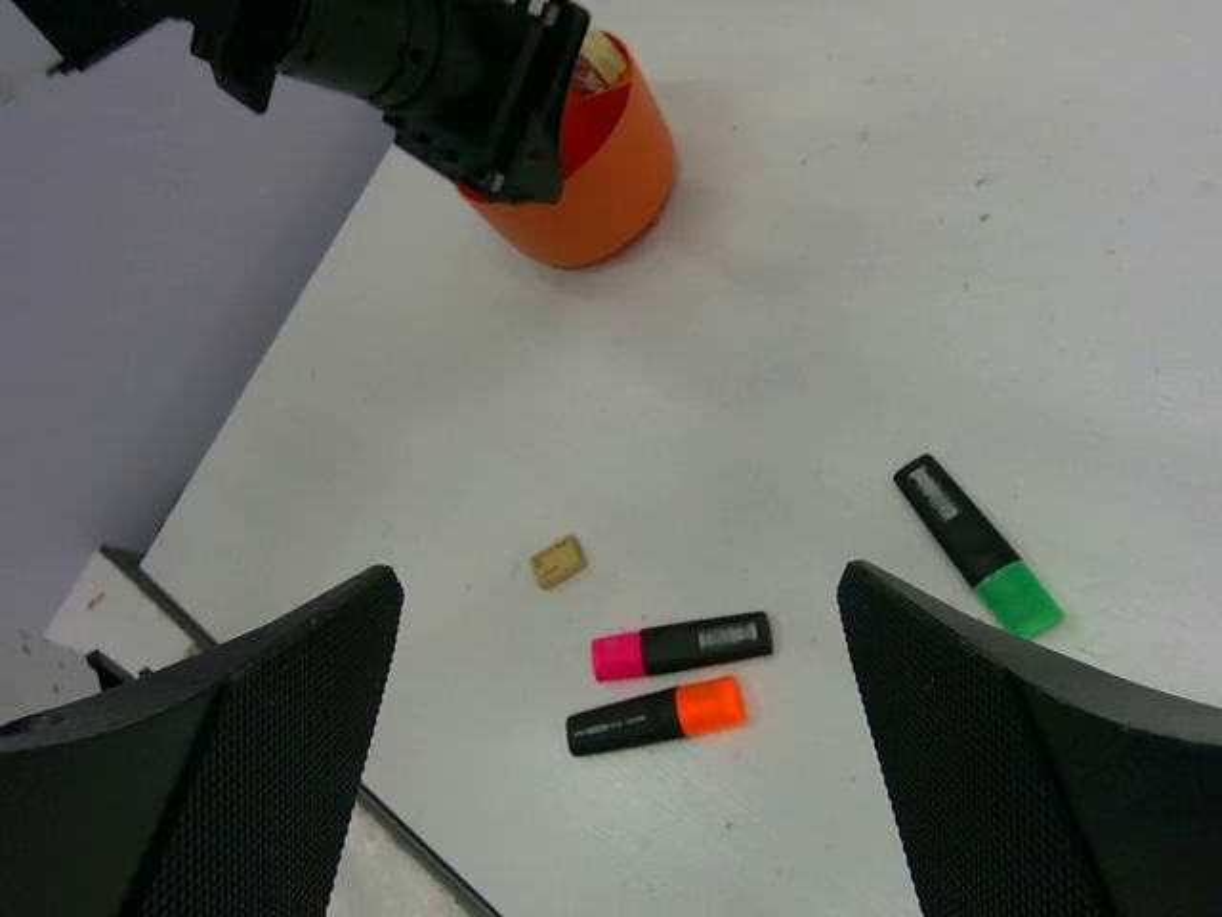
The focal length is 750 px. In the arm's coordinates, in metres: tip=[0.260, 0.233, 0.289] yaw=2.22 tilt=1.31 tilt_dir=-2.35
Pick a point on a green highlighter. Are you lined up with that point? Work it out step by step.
Green highlighter: pixel (974, 547)
Spot straight below the gripper: (871, 697)
Error right in the picture ≈ 0.060 m
Error up in the picture ≈ 0.067 m
Picture right, in the arm's axes = (cos(yaw), sin(yaw)) = (cos(2.22), sin(2.22)) = (-0.605, 0.797)
Picture up, in the arm's axes = (-sin(yaw), cos(yaw)) = (-0.797, -0.605)
Move = error right * picture right + error up * picture up = 0.060 * (-0.605, 0.797) + 0.067 * (-0.797, -0.605) = (-0.090, 0.007) m
Goal = tip + move = (0.260, 0.233) + (-0.090, 0.007) = (0.170, 0.240) m
Distance to move = sqrt((-0.090)^2 + 0.007^2) = 0.090 m
Lined up (within 0.02 m)? 0.090 >= 0.02, so no
